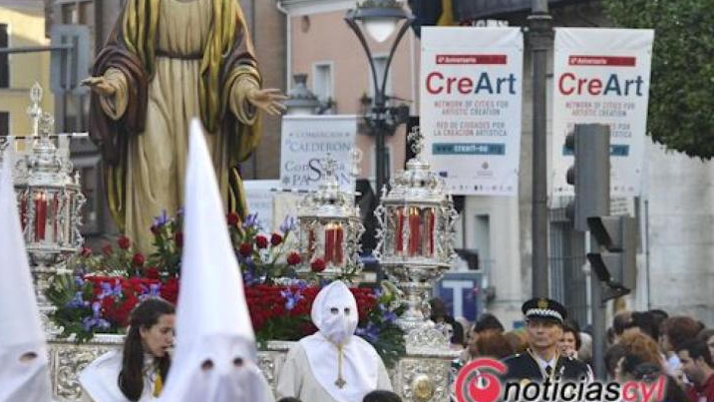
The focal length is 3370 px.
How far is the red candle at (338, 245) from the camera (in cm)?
2256.2
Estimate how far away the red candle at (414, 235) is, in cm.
2225.0
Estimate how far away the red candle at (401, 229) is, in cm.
2226.6
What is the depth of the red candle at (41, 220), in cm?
2193.8
